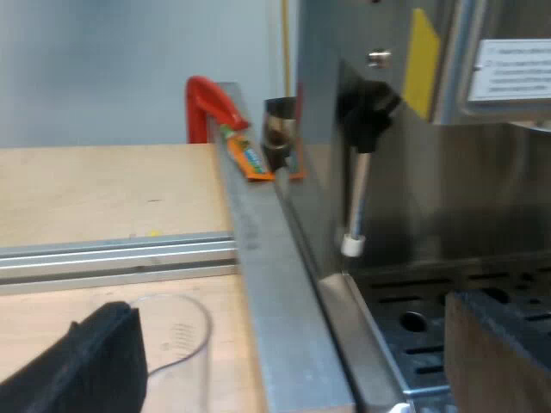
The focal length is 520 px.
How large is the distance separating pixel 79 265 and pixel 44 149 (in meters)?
0.28

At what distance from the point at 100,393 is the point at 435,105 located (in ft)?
0.57

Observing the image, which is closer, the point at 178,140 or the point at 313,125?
the point at 313,125

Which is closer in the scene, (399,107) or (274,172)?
(399,107)

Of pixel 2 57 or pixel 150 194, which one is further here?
pixel 2 57

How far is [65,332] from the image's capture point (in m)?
0.41

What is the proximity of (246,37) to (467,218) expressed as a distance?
83.9 centimetres

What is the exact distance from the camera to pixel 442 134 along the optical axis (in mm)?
352

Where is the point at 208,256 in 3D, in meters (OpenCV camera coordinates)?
(-0.064, 0.033, 0.456)

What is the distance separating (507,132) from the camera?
362mm

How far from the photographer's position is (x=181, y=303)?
0.44m

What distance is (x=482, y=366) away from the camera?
0.10 m

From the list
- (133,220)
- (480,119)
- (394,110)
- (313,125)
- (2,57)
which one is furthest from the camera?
(2,57)

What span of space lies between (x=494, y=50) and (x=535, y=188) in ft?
0.73

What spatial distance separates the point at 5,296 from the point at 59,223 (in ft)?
0.35

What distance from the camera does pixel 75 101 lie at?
45.26 inches

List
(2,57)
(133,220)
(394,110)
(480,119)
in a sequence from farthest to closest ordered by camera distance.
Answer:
(2,57)
(133,220)
(394,110)
(480,119)

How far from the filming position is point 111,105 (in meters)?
1.16

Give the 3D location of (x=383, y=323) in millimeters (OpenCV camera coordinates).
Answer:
(69, 70, 355)

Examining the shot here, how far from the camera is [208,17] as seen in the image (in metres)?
1.08

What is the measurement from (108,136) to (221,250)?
0.85 m

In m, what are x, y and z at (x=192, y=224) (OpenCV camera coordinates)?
(-0.092, 0.005, 0.535)

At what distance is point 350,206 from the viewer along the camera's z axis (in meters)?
0.37
